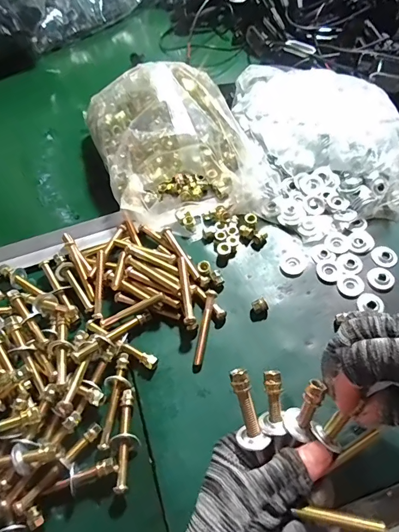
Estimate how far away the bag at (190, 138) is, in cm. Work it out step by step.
Endpoints: (146, 62), (203, 214)
Physical size ≈ 16.4 cm
Size in the image = sqrt((203 - 146)^2 + (214 - 62)^2) = 162 px
Focal length ≈ 390 px
Depth = focal length * physical size / size in the image = 390 * 16.4 / 162 = 39.5 cm
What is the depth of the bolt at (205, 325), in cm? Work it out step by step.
Endpoints: (212, 289), (196, 372)
Physical size ≈ 7.0 cm
Size in the image = sqrt((212 - 196)^2 + (372 - 289)^2) = 85 px
Depth = focal length * physical size / size in the image = 390 * 7.0 / 85 = 32.1 cm
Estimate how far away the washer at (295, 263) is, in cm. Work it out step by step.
Endpoints: (279, 264), (307, 264)
Physical size ≈ 2.6 cm
Size in the image = 307 - 279 = 28 px
Depth = focal length * physical size / size in the image = 390 * 2.6 / 28 = 36.2 cm
